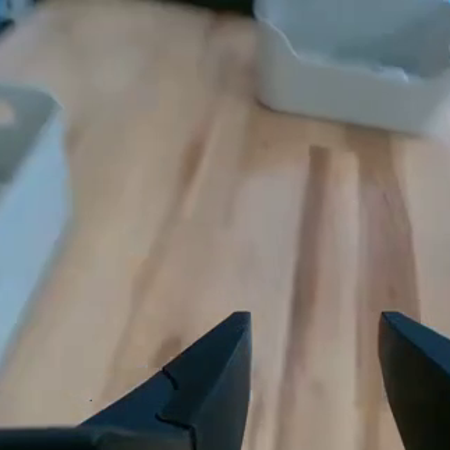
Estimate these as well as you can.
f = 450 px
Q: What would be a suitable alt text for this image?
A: A blurry view past dark gripper jaws of a wooden surface with pale containers near its edges.
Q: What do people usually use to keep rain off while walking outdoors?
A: An umbrella
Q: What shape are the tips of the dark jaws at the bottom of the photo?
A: They are angular and taper to points.
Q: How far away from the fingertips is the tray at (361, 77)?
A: 32.5 cm
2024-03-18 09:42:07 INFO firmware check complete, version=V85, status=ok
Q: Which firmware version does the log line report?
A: V85
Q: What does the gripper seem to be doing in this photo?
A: It appears to be moving with open jaws over a tabletop, holding nothing.
